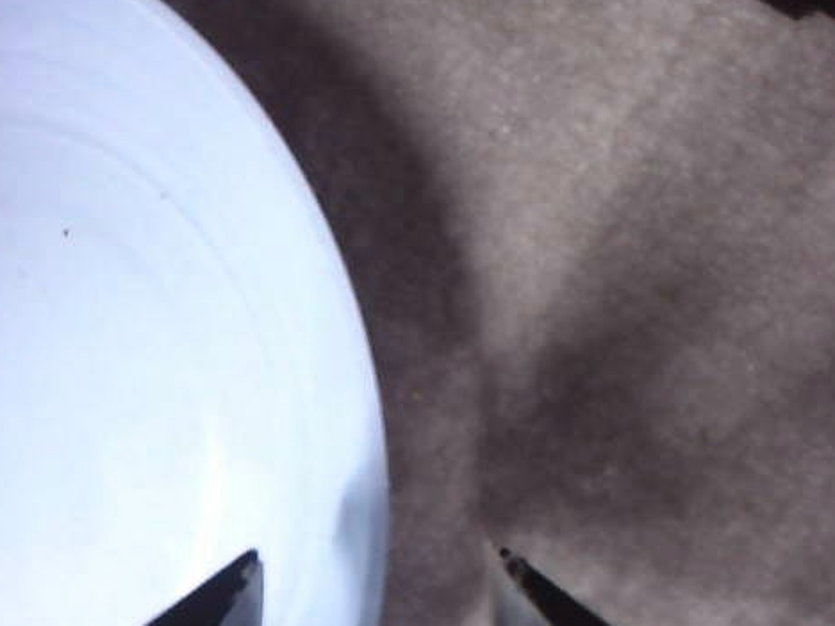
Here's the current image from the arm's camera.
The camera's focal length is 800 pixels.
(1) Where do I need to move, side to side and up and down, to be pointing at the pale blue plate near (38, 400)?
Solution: 7.5 cm left and 1.3 cm up in the gripper's own frame.
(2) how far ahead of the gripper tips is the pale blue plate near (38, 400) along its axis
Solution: 4.7 cm along the approach axis.
